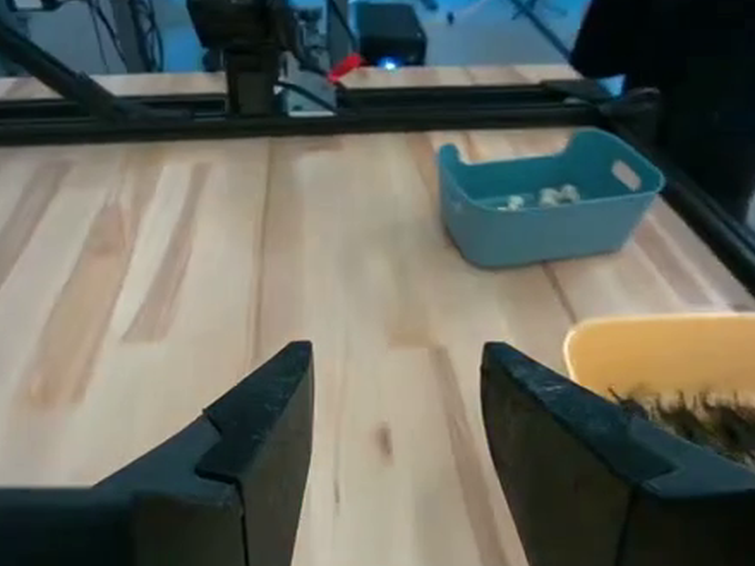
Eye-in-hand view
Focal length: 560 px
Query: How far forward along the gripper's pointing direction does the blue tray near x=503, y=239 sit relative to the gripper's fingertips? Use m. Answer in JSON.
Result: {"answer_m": 0.279}
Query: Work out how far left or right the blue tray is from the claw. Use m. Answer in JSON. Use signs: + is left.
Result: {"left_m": -0.090}
